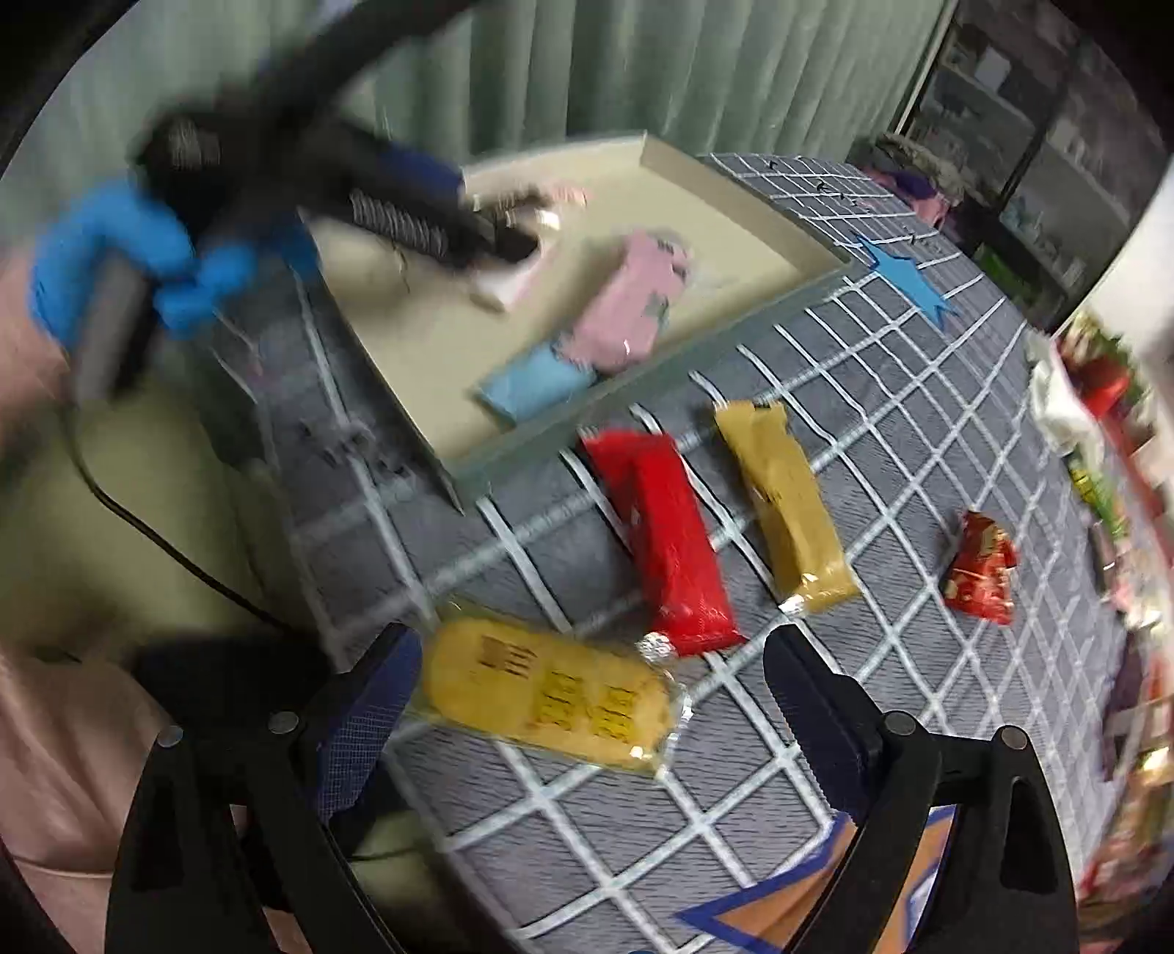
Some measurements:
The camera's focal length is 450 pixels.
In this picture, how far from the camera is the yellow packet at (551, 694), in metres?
0.126
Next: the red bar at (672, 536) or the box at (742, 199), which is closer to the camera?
red bar
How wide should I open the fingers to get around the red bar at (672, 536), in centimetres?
2.7
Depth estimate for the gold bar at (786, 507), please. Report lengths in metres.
0.162
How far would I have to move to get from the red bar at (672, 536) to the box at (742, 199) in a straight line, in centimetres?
27.3
